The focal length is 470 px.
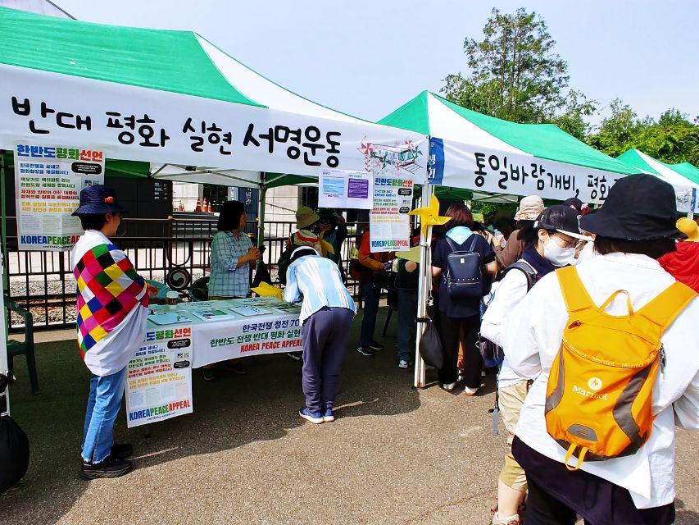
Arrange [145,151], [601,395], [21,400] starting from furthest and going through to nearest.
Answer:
[21,400], [145,151], [601,395]

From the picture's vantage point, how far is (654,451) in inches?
56.7

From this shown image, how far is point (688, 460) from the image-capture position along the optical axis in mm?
3617

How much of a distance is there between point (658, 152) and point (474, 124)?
802 inches

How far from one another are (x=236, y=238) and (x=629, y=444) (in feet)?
12.1

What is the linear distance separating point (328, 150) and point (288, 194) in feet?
61.5

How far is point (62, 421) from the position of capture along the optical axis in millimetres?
3466

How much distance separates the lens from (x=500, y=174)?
16.7 feet

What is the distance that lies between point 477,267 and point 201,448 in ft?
8.62

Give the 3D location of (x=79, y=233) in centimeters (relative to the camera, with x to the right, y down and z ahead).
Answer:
(-173, -19, 290)

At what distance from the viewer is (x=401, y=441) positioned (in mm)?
3558

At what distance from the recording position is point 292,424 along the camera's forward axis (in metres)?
3.71

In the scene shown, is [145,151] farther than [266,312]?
No

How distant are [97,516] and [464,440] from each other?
98.8 inches

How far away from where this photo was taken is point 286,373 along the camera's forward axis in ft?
16.0

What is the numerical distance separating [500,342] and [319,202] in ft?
6.85

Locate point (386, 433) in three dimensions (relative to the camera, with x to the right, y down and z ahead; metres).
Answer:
(0.27, 1.31, 3.67)

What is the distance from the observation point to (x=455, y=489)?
9.80ft

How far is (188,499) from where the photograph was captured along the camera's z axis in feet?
8.80

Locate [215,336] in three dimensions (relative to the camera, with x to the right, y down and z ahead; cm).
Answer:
(-102, 56, 350)

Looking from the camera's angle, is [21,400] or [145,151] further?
[21,400]

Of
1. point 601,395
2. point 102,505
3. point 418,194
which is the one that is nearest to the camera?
point 601,395
